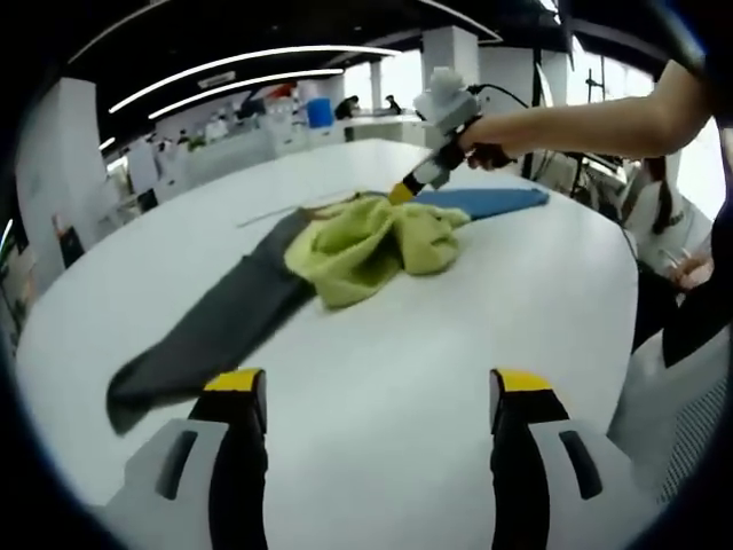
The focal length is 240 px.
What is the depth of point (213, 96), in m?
3.531
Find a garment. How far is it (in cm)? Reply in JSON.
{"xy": [349, 252], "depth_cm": 24.9}
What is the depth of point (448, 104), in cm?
21.8
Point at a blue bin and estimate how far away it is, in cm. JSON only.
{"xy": [318, 109], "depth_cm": 211.3}
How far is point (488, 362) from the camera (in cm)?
18.8
